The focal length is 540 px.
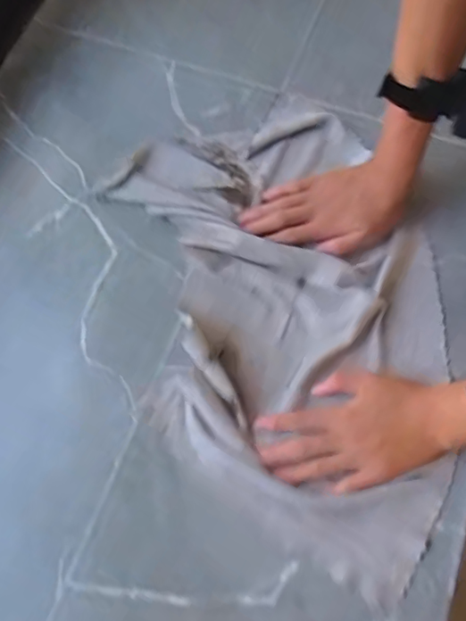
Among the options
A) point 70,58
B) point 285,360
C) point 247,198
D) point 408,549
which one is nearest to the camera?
point 408,549

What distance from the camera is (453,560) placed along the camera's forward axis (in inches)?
17.49

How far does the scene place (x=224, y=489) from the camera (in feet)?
1.635

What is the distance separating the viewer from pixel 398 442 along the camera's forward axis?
46.1 centimetres

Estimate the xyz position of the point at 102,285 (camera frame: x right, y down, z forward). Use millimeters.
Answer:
(-132, -24, 587)

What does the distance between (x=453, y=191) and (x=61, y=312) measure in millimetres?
435

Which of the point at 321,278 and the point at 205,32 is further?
the point at 205,32

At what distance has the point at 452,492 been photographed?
1.536ft

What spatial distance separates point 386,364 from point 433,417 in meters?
0.090

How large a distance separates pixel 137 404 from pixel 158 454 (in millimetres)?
53

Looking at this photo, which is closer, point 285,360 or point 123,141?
point 285,360

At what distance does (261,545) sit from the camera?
476 millimetres

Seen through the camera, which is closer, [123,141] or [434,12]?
[434,12]

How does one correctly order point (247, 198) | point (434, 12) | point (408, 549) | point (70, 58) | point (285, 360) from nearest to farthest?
point (434, 12) → point (408, 549) → point (285, 360) → point (247, 198) → point (70, 58)

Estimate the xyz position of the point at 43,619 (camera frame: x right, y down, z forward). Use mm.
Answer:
(-160, 266, 476)

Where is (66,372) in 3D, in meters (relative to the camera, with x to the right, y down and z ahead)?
(-0.161, 0.063, 0.559)

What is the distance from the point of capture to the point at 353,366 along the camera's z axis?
1.682 ft

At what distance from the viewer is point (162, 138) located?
25.36 inches

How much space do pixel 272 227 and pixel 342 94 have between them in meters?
0.193

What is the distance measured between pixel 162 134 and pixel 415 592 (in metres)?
0.543

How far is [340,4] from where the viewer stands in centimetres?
68.7

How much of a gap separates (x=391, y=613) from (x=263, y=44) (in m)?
0.645

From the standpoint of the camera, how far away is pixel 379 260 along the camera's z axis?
1.804 feet
